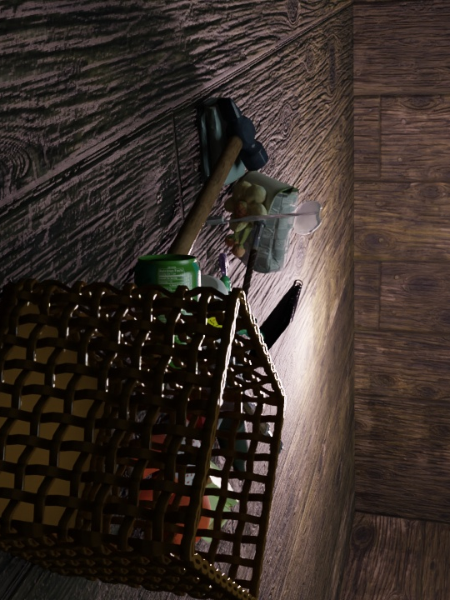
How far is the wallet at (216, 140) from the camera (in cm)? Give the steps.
Opposite edges: (217, 97), (225, 184)
True size ≈ 13.7 cm
Size in pixels = √((225 − 217)² + (184 − 97)²) = 87 px
Focal length ≈ 760 px
Distance = focal length × true size ÷ size in pixels = 760 × 13.7 ÷ 87 = 119.7 cm
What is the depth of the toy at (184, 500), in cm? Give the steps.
Opposite edges: (199, 416), (207, 529)
True size ≈ 15.0 cm
Size in pixels = √((207 − 199)² + (529 − 416)²) = 113 px
Distance = focal length × true size ÷ size in pixels = 760 × 15.0 ÷ 113 = 100.9 cm
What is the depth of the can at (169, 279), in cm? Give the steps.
Opposite edges: (175, 254), (175, 345)
True size ≈ 11.4 cm
Size in pixels = 345 − 254 = 91 px
Distance = focal length × true size ÷ size in pixels = 760 × 11.4 ÷ 91 = 95.2 cm
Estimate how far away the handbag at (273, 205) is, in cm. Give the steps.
Opposite edges: (261, 172), (261, 273)
True size ≈ 17.5 cm
Size in pixels = 273 − 172 = 101 px
Distance = focal length × true size ÷ size in pixels = 760 × 17.5 ÷ 101 = 131.7 cm
